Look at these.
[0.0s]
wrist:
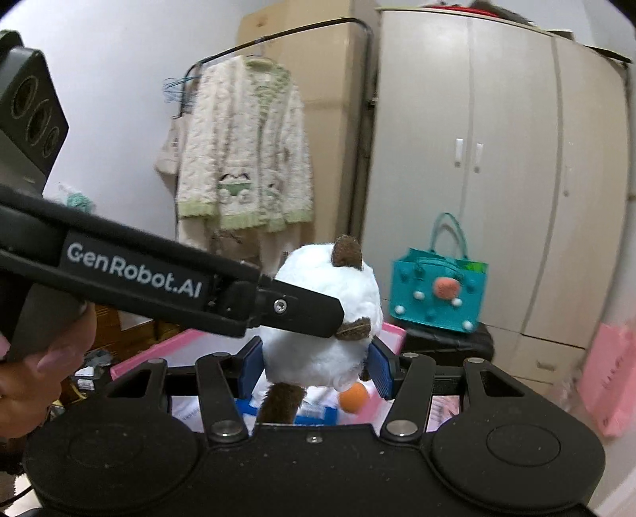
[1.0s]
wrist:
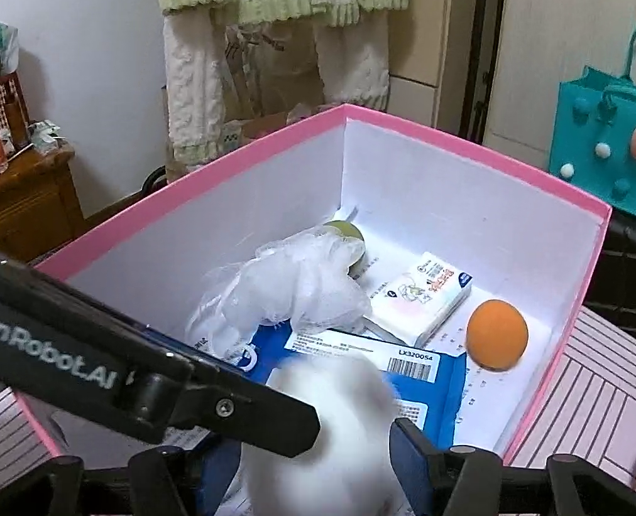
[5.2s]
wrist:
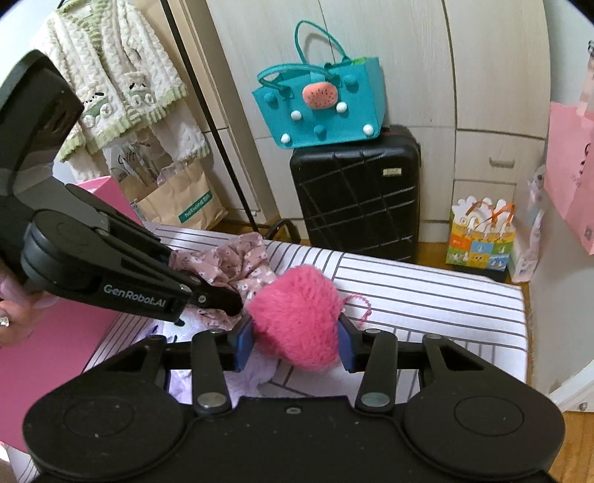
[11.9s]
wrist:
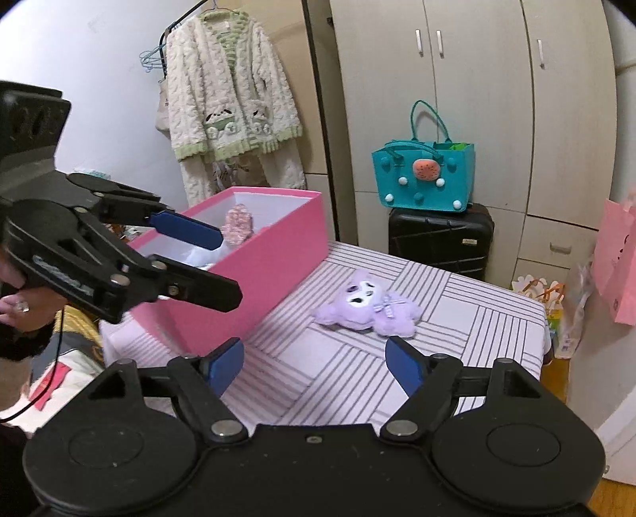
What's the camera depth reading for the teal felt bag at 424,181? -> 820 millimetres.
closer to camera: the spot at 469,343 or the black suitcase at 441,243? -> The spot at 469,343.
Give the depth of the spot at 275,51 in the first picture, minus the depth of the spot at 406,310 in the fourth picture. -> 807 millimetres.
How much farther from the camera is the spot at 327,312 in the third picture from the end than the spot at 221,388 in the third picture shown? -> 197 millimetres.
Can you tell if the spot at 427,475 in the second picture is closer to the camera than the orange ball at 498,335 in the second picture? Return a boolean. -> True
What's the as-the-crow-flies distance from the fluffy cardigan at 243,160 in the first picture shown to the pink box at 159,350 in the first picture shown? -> 787 millimetres.
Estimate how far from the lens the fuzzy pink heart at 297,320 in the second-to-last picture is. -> 137 millimetres.
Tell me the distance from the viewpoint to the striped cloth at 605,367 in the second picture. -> 277 millimetres.
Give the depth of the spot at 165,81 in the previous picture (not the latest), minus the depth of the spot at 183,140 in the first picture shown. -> -311 millimetres.
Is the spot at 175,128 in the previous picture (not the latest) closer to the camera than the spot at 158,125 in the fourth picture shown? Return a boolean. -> True
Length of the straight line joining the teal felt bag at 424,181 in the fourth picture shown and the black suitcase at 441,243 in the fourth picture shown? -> 197 millimetres.
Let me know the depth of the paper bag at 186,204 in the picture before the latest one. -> 1043 millimetres.
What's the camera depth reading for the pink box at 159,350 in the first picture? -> 264 millimetres.
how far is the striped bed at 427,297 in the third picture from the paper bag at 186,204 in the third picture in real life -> 1042 millimetres.
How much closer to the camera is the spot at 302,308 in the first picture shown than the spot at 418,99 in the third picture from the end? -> 1029 millimetres.
